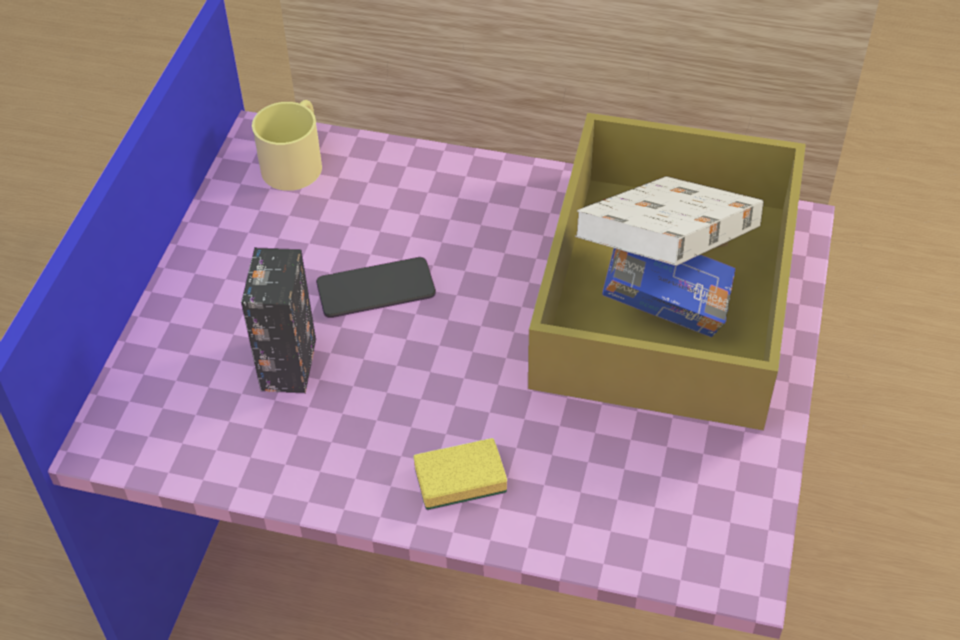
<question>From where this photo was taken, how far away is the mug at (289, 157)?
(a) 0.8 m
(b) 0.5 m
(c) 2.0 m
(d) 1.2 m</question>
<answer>c</answer>
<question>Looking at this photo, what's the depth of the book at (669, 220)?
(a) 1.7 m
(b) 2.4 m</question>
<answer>a</answer>
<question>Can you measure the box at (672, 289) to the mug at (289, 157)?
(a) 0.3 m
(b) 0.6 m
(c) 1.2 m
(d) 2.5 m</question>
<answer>b</answer>
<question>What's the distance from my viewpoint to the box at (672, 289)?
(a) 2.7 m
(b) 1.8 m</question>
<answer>b</answer>
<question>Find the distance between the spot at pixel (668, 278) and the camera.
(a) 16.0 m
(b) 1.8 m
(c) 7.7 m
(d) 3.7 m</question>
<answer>b</answer>
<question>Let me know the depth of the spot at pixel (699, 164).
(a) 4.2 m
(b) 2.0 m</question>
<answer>b</answer>
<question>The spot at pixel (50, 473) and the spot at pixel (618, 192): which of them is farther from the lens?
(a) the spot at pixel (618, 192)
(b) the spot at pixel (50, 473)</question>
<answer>a</answer>
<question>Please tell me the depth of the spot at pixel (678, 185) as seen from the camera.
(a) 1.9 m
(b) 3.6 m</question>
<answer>a</answer>
